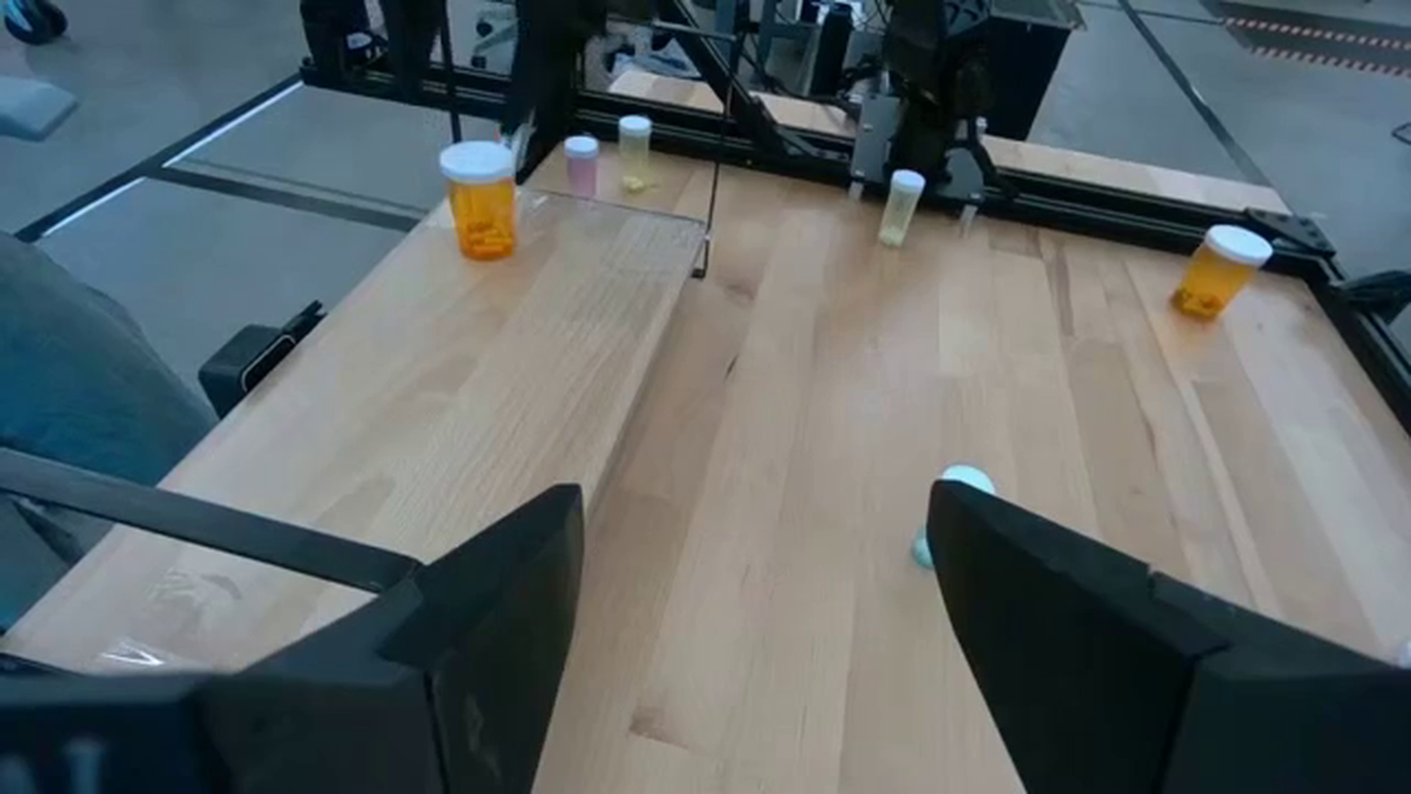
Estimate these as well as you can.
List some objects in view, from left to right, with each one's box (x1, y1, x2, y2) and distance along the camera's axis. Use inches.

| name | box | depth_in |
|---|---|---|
| wooden board | [0, 192, 703, 670] | 15.5 |
| orange pill bottle | [439, 141, 516, 260] | 17.3 |
| wooden board | [536, 168, 1411, 794] | 14.4 |
| pink vial | [564, 137, 600, 198] | 22.9 |
| wooden board | [608, 71, 1290, 212] | 31.6 |
| clear vial | [617, 115, 650, 192] | 24.8 |
| orange pill bottle | [1171, 225, 1272, 320] | 22.0 |

